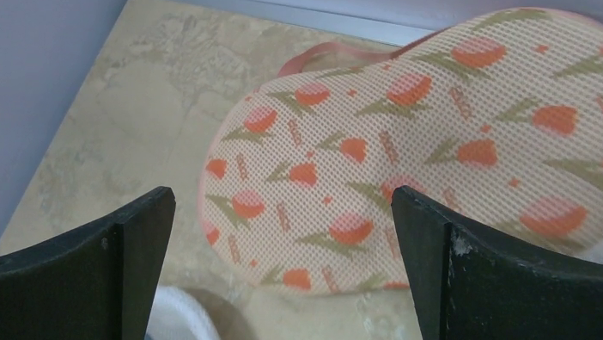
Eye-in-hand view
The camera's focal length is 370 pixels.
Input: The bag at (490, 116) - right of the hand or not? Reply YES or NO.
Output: YES
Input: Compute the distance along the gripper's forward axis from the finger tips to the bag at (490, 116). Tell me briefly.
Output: Roughly 0.078m.
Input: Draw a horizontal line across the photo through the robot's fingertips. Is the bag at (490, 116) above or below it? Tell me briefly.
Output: In the photo, the bag at (490, 116) is above the robot's fingertips.
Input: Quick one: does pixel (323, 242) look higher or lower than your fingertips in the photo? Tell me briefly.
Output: In the photo, pixel (323, 242) appears lower than the fingertips.
